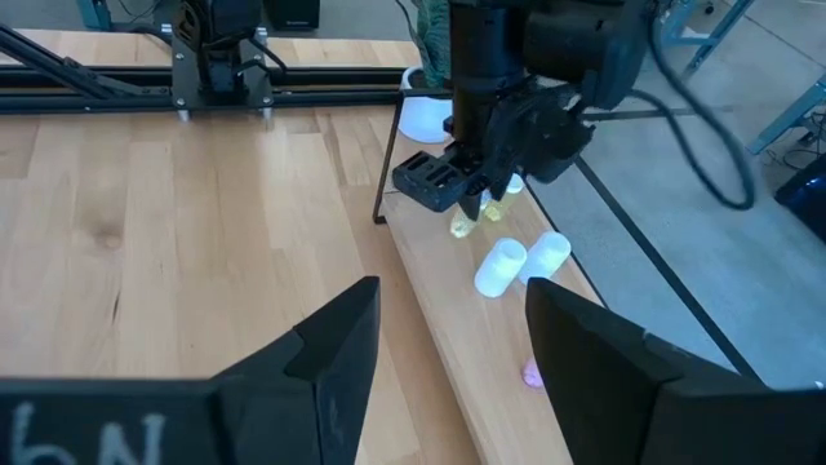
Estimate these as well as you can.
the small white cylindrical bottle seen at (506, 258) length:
6.4 cm
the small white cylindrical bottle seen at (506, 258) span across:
3.3 cm
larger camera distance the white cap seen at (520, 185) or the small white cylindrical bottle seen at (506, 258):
the white cap
